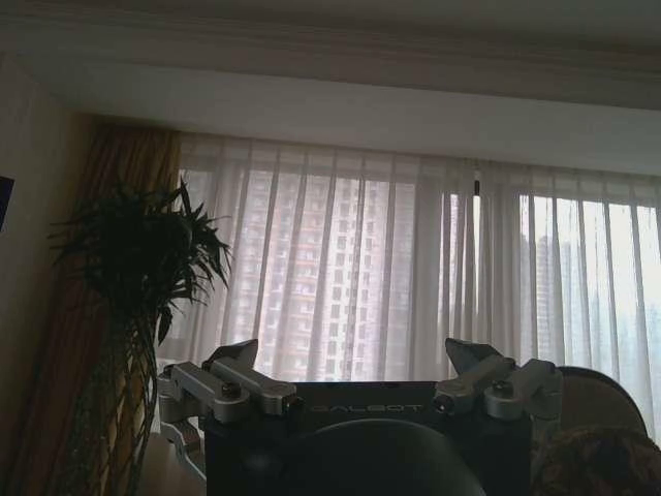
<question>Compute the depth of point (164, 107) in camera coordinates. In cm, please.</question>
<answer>226.2 centimetres</answer>
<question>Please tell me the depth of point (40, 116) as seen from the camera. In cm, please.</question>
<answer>208.0 centimetres</answer>
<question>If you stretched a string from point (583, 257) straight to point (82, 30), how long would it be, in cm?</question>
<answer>304.7 centimetres</answer>
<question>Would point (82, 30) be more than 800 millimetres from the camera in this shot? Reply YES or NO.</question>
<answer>YES</answer>
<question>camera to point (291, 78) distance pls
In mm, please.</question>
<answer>1849 millimetres</answer>
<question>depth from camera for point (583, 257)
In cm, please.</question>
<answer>261.3 centimetres</answer>
